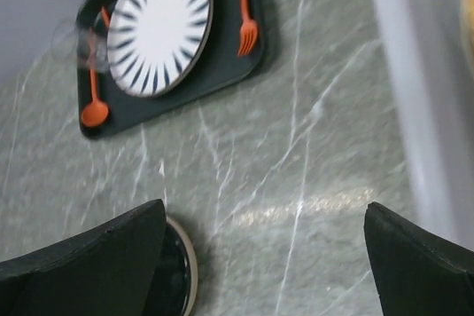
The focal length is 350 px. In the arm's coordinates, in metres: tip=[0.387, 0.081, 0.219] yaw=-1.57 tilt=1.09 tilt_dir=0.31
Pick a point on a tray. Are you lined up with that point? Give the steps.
Tray: pixel (217, 70)
Going straight down, the gripper lands at: (383, 212)
Error right in the picture ≈ -0.194 m
Error up in the picture ≈ 0.176 m
Picture right, in the arm's axes = (cos(yaw), sin(yaw)) = (cos(-1.57), sin(-1.57)) = (0.001, -1.000)
Picture up, in the arm's axes = (-sin(yaw), cos(yaw)) = (1.000, 0.001)
Move = error right × picture right + error up × picture up = -0.194 × (0.001, -1.000) + 0.176 × (1.000, 0.001) = (0.176, 0.194) m
Target = tip + move = (0.387, 0.081) + (0.176, 0.194) = (0.563, 0.275) m
Length of the move = √(0.176² + 0.194²) = 0.262 m
Lined up (within 0.02 m)? 0.262 ≥ 0.02, so no
